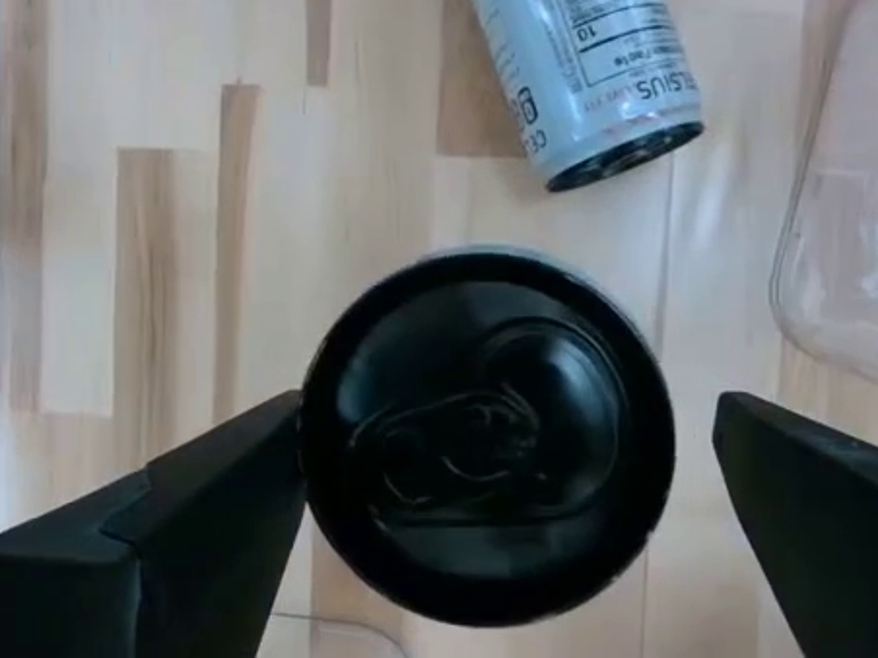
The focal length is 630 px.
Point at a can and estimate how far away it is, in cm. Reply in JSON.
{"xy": [591, 65], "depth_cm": 18.3}
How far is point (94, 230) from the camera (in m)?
0.259
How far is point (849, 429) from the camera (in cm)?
23.3
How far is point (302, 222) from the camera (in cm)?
25.0
